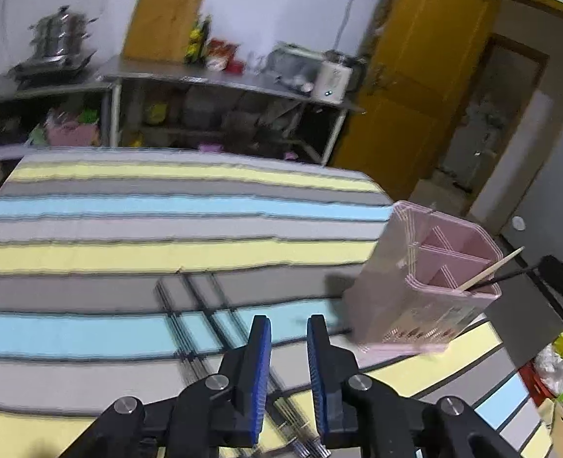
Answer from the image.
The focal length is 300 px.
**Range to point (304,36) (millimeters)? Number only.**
1433

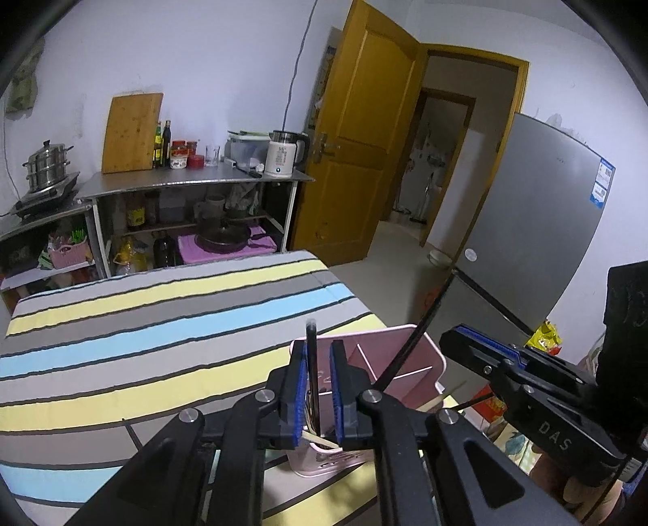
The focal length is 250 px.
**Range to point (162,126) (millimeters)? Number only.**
954

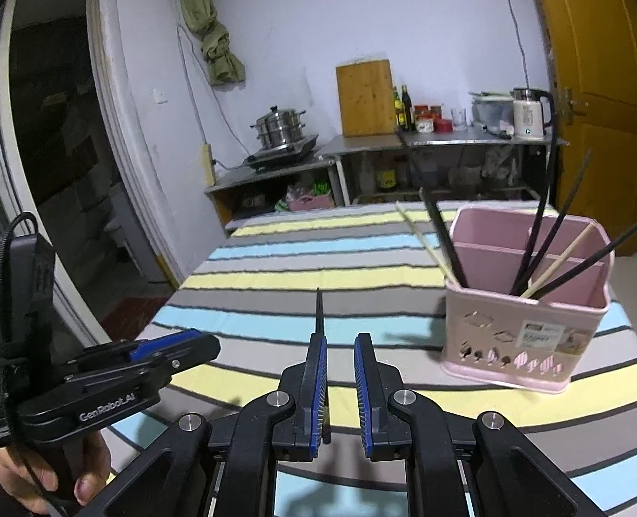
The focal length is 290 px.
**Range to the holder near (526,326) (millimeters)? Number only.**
175

